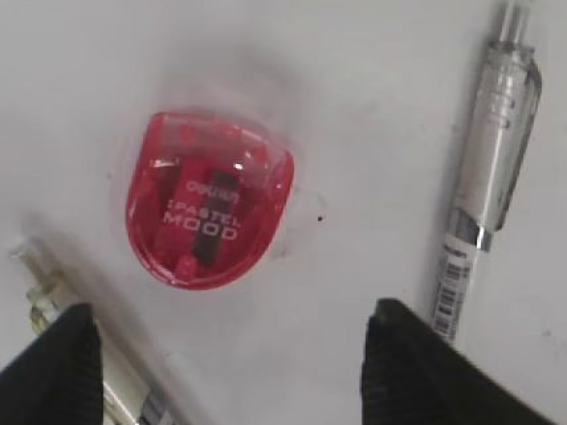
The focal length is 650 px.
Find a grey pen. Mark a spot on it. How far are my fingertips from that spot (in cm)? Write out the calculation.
Where the fingertips would meet: at (229, 320), depth ~ 12.1 cm
Grey pen: at (512, 82), depth ~ 15.4 cm
Ahead = object depth - fingertip depth = 15.4 - 12.1 = 3.3 cm
Right of the fingertips ~ 6.6 cm
Down from the fingertips ~ -4.9 cm
Total distance = sqrt(ahead**2 + right**2 + down**2) = sqrt(3.3**2 + 6.6**2 + (-4.9)**2) = 8.9 cm
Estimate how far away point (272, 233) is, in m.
0.15
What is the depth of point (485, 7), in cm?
15.6
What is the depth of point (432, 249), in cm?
17.7
